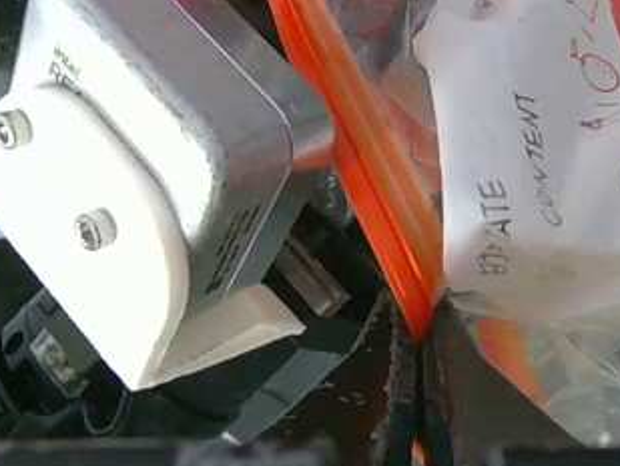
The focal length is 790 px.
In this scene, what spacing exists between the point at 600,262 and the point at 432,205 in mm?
40

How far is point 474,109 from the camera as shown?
0.462 feet

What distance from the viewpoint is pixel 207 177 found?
103 millimetres

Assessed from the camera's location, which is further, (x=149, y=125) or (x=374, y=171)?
(x=374, y=171)

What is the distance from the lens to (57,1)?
4.15 inches

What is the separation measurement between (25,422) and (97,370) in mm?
20

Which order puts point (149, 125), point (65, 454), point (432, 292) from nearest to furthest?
point (65, 454), point (149, 125), point (432, 292)

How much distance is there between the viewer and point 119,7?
10.8cm

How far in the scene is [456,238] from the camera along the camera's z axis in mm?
131

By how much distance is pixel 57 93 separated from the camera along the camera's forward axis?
0.357ft

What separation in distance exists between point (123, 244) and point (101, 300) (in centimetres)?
1.1

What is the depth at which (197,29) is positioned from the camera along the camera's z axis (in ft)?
0.363

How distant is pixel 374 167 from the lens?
131mm

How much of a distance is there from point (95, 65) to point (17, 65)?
16 mm

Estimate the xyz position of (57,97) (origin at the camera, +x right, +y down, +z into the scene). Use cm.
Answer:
(-3.3, -1.8, 10.8)

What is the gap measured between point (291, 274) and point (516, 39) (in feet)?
0.223

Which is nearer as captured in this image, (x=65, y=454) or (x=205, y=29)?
(x=65, y=454)

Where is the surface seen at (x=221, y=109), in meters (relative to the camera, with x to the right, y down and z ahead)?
(-0.011, -0.016, 0.103)

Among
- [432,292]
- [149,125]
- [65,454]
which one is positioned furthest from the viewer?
[432,292]

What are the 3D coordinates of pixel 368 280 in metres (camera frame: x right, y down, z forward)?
(0.014, 0.011, 0.189)

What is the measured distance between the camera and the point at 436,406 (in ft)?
0.297

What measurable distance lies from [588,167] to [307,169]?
0.209 feet

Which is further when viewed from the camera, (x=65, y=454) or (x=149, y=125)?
(x=149, y=125)
